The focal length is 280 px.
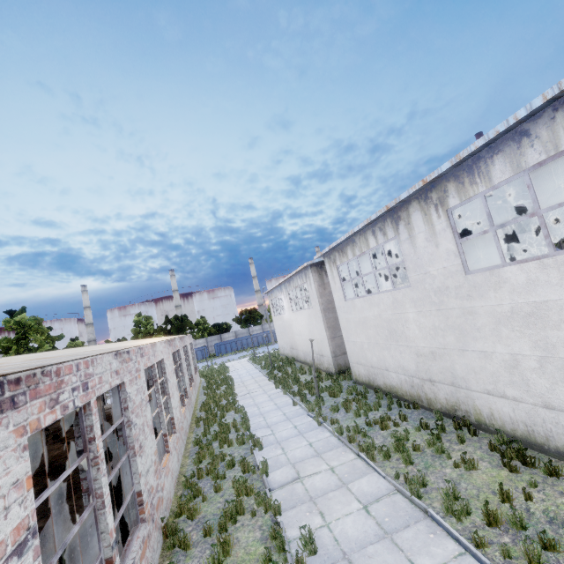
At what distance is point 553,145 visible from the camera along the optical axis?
19.5 ft

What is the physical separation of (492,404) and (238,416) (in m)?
12.0

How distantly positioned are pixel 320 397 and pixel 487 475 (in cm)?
876

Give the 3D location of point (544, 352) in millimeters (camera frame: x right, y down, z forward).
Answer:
(6352, 1697, 6832)

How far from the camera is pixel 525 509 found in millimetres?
5797

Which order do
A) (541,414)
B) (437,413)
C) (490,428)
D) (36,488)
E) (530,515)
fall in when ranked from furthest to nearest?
(36,488)
(437,413)
(490,428)
(541,414)
(530,515)

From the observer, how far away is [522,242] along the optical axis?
2159 centimetres

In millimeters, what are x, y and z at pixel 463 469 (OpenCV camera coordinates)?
(4759, 4921, 7410)

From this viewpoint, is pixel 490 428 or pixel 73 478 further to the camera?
pixel 73 478

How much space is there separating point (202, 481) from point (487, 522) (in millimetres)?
8263

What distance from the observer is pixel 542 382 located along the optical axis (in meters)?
7.00

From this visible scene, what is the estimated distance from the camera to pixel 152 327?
56.2 metres

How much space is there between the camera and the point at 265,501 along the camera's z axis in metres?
7.90

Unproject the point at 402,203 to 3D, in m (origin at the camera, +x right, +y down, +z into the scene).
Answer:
(4.43, -2.91, 10.39)

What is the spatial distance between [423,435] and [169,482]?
847cm

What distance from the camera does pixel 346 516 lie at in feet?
21.9

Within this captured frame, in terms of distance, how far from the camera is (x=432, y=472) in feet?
24.7

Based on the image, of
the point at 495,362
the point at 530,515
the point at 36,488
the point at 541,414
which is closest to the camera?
the point at 530,515

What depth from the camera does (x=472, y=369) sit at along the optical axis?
29.0 feet

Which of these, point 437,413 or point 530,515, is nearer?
point 530,515

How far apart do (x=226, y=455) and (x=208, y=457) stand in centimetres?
90

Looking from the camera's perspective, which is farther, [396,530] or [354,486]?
[354,486]

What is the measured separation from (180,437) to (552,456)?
12.7 m
